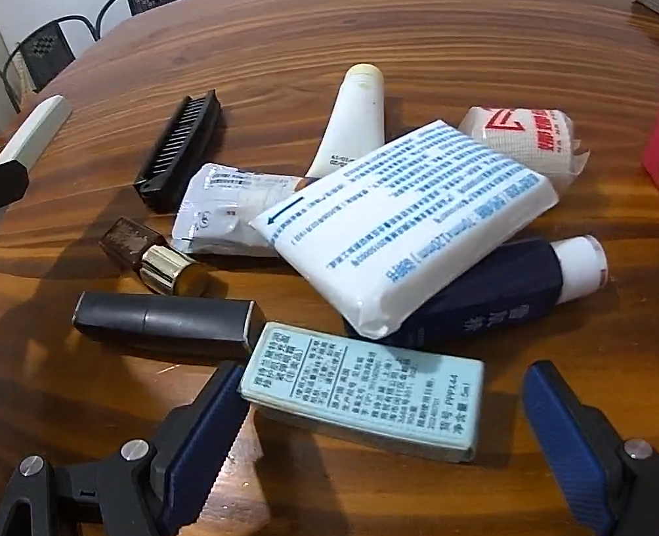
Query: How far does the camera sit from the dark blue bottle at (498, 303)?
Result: About 4.2 inches.
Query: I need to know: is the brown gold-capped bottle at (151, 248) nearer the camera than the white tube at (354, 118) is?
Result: Yes.
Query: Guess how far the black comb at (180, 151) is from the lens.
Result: About 7.9 inches.
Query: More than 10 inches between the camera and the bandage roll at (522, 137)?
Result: No.
